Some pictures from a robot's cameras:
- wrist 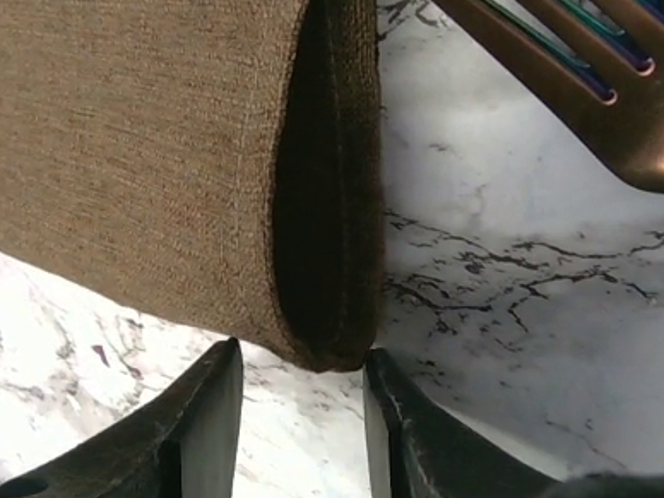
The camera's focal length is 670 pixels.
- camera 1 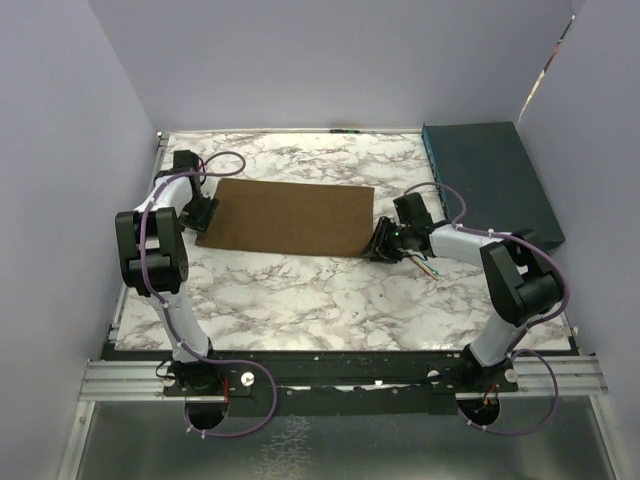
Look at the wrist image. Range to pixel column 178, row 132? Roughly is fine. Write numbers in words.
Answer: one hundred thirty-two millimetres
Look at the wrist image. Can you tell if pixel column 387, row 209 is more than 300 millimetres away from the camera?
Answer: no
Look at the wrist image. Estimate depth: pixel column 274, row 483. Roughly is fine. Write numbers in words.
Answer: two hundred millimetres
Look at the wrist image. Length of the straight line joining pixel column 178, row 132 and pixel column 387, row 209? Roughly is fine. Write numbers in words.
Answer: forty-three millimetres
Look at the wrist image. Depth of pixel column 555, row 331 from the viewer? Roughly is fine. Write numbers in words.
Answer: one hundred twenty-one millimetres
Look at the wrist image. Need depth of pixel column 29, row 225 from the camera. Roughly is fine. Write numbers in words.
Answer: one hundred seventy-eight millimetres
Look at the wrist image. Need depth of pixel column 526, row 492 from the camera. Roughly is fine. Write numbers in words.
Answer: seventy millimetres
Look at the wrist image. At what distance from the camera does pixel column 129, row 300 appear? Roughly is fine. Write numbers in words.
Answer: one hundred fifty-nine millimetres
